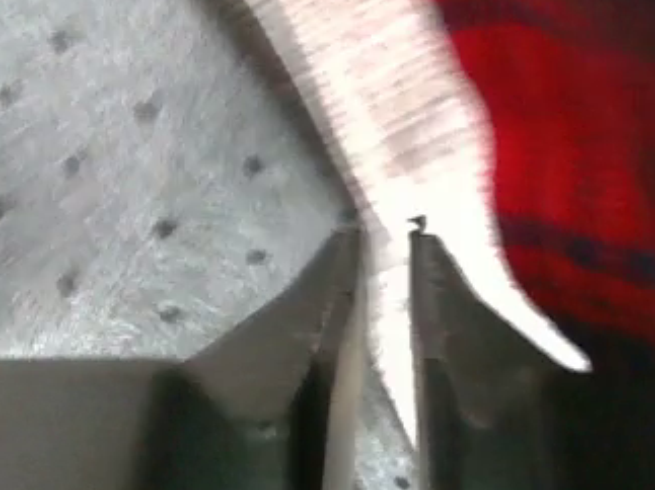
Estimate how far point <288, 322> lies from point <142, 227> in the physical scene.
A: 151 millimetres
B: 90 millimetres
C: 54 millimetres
B

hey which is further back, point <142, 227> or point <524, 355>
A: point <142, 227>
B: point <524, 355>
A

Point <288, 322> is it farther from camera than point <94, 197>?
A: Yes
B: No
B

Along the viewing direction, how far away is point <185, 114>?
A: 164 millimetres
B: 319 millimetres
A

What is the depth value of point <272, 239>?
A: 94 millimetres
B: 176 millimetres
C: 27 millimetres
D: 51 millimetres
B

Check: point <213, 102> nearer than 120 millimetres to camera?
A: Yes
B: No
B

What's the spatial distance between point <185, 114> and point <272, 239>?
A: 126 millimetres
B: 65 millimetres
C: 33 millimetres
C

